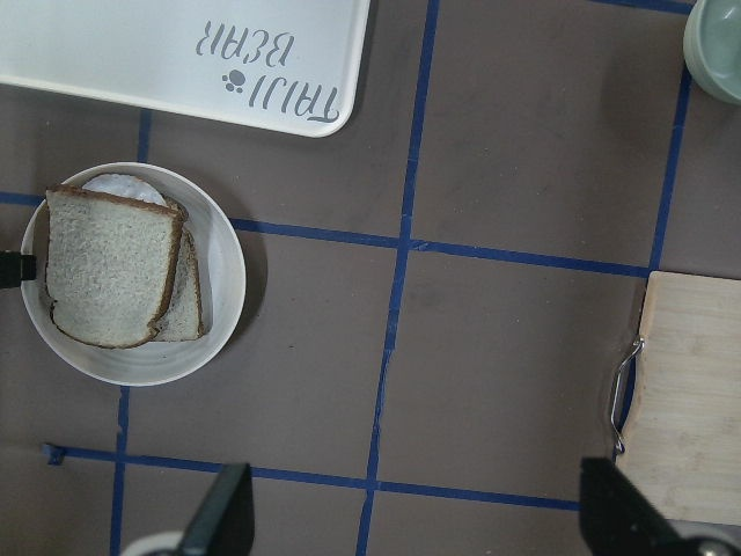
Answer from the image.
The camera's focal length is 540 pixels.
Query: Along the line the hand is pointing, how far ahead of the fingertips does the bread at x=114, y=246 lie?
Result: Looks like 0.301 meters.
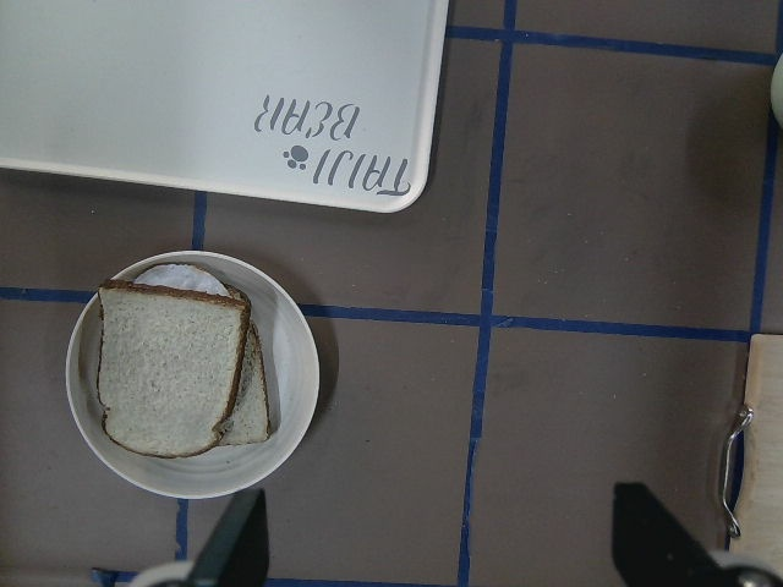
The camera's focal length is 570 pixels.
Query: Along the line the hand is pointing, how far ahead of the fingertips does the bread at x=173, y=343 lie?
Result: Looks like 0.275 meters.
